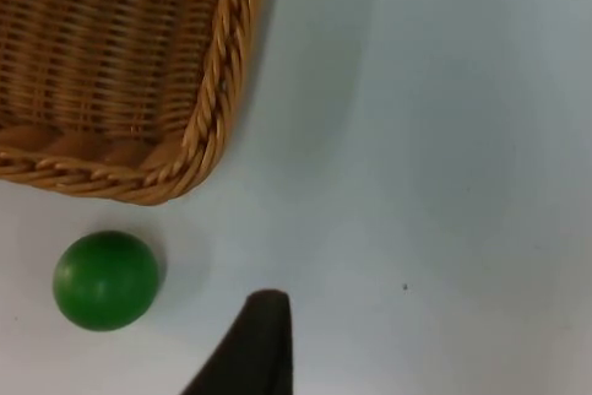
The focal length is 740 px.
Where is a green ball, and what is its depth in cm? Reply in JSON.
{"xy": [106, 280], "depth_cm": 32.0}
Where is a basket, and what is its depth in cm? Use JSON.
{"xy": [233, 22], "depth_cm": 31.5}
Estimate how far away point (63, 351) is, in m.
0.346
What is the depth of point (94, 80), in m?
0.363
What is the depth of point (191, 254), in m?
0.354
